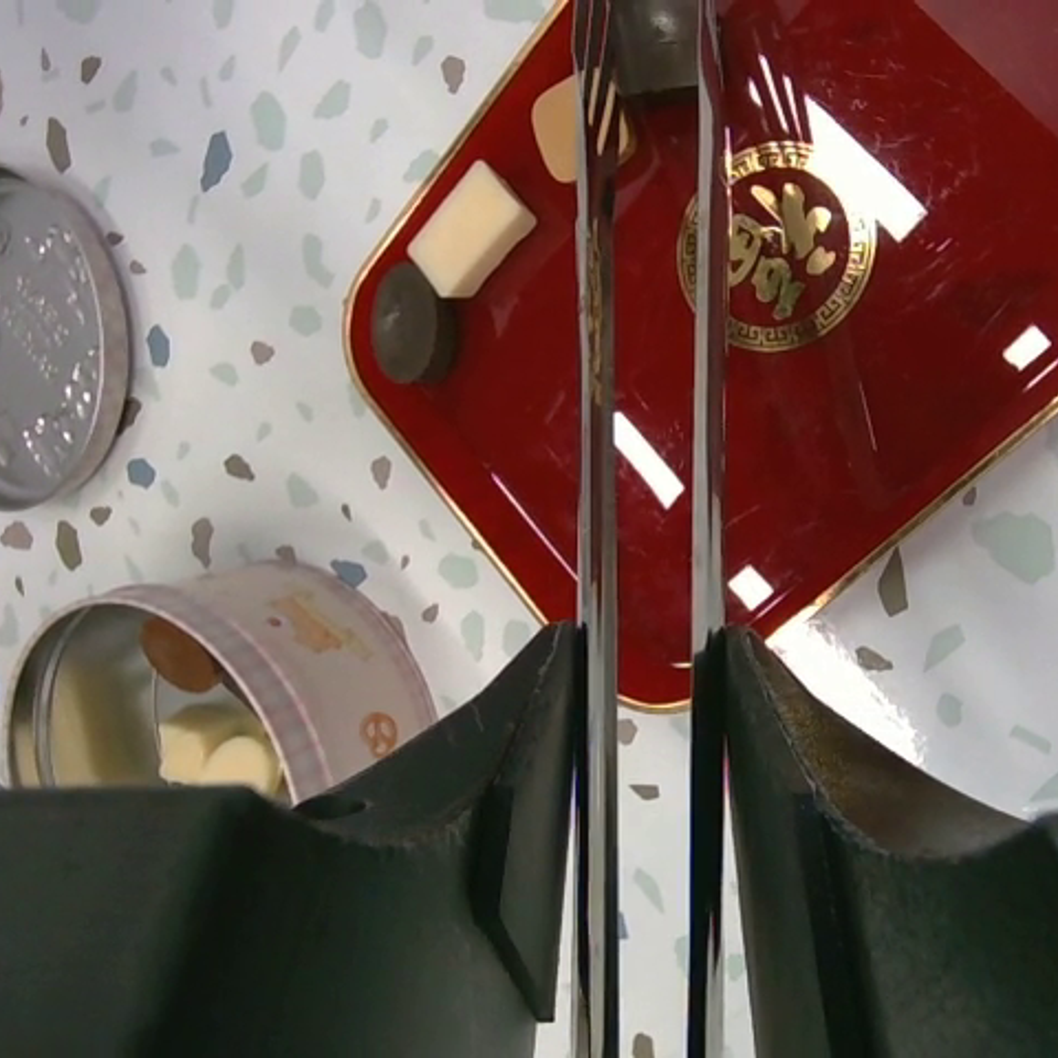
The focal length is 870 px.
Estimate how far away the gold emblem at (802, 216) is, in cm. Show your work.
True size: about 5.3 cm
Opposite edges: (802, 144), (802, 344)
Size in the image = 344 - 144 = 200 px
Depth = focal length * true size / size in the image = 870 * 5.3 / 200 = 23.1 cm
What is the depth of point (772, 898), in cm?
7.9
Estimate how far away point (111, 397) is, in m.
0.331
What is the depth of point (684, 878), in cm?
27.4
